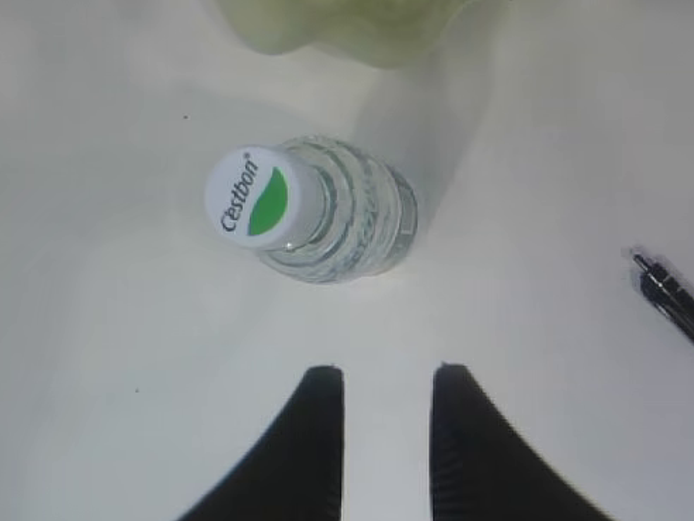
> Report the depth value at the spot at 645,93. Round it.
14 inches.
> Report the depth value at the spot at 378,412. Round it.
15 inches.
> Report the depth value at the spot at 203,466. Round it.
16 inches.
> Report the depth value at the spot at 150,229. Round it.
16 inches.
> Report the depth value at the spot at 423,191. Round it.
15 inches.
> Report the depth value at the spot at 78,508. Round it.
17 inches.
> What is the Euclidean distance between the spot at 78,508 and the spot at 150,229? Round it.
7 inches.
